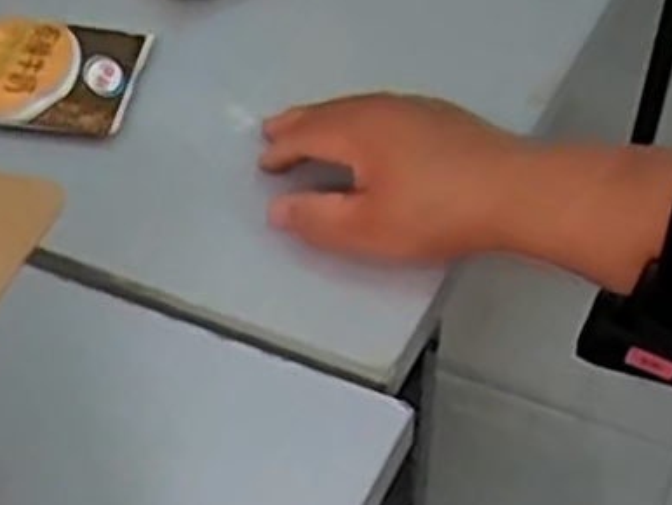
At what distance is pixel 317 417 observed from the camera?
1.677ft

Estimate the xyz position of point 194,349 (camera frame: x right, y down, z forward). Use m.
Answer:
(-0.065, 0.044, 0.531)

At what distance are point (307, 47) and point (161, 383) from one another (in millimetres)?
348

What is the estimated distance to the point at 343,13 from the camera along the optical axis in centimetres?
80.9

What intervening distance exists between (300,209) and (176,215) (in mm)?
66

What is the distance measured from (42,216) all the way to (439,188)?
19.9 cm

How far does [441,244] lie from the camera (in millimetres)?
549

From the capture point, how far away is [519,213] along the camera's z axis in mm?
517

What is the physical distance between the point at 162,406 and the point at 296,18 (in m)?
0.36

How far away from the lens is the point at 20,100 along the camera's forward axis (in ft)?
2.10

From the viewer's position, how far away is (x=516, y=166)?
51.0 centimetres

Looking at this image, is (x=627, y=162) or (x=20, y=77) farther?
(x=20, y=77)

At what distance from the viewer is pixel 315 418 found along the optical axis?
51.2 centimetres

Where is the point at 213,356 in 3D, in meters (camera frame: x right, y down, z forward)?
(-0.056, 0.047, 0.528)

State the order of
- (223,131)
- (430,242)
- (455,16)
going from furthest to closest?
(455,16) > (223,131) > (430,242)

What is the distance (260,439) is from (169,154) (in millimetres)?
183

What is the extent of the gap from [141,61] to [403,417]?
0.974 ft

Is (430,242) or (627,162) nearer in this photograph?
(627,162)

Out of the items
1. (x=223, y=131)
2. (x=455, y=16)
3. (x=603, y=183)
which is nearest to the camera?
(x=603, y=183)

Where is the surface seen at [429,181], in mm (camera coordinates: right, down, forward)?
(43, -32, 534)

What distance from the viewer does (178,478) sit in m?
0.52

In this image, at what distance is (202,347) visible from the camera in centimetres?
53.0

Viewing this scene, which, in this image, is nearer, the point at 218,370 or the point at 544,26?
the point at 218,370
